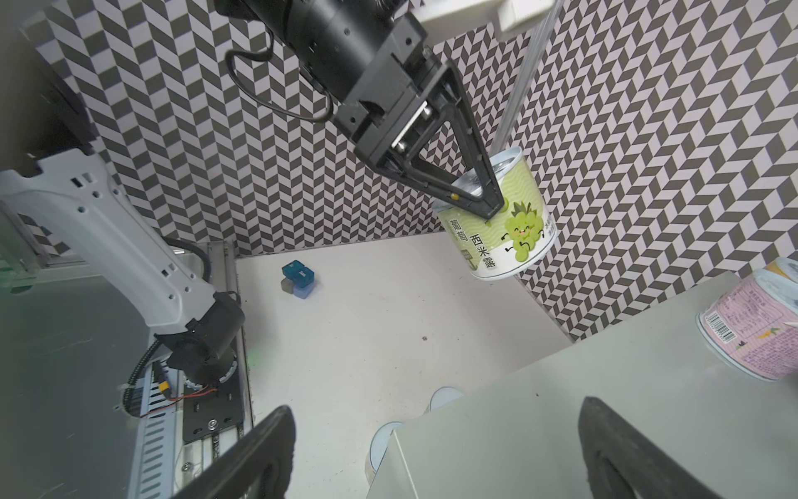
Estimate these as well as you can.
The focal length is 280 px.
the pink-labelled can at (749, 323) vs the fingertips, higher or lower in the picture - Higher.
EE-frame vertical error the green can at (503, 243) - Up by 5 mm.
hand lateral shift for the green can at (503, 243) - Right by 63 mm.
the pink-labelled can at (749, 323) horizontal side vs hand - Right.
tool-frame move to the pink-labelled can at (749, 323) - Right by 276 mm, down by 59 mm and forward by 120 mm.
